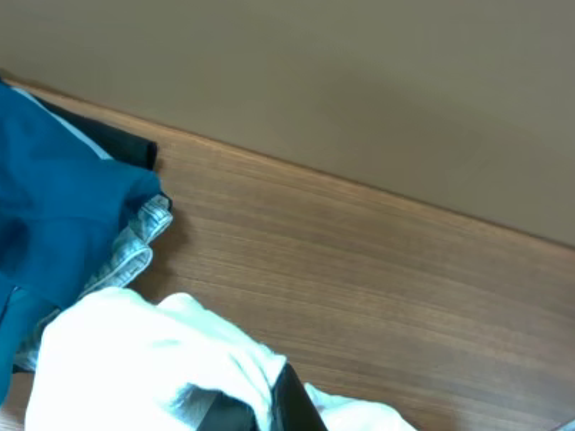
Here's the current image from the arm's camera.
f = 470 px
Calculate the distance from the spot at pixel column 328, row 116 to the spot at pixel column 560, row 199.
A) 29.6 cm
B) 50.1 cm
A
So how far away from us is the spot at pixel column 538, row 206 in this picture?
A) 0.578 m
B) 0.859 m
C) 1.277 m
A
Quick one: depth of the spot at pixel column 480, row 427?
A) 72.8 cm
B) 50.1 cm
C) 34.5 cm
B
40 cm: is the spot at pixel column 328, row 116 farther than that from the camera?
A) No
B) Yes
B
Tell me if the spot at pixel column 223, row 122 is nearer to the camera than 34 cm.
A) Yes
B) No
B
